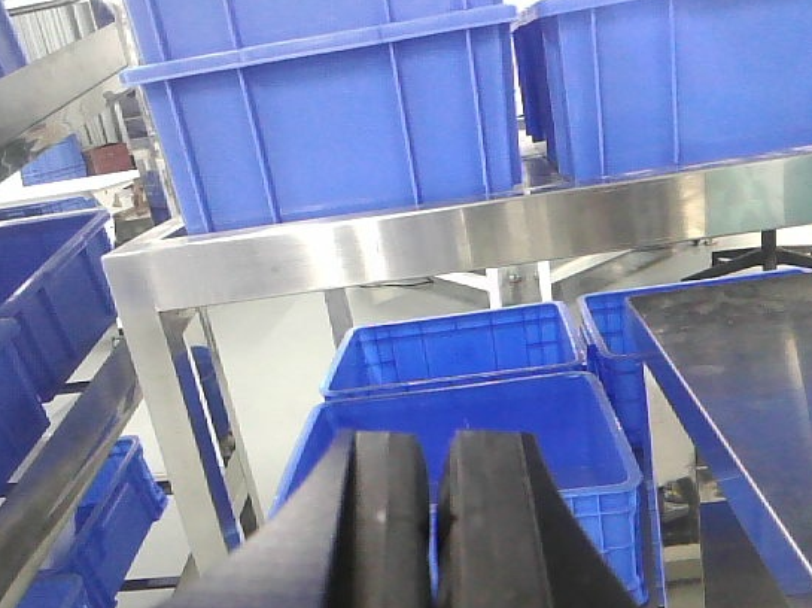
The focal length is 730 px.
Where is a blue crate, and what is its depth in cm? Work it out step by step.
Pixel: (391, 114)
Opposite edges: (165, 156), (512, 97)
Span in the image = sqrt((512 - 165)^2 + (156 - 97)^2) = 352 px
Actual span: about 31.8 cm
Depth = focal length * actual span / span in the image = 730 * 31.8 / 352 = 65.9 cm
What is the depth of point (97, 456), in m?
1.026
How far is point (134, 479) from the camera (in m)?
1.331
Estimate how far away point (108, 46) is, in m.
1.177
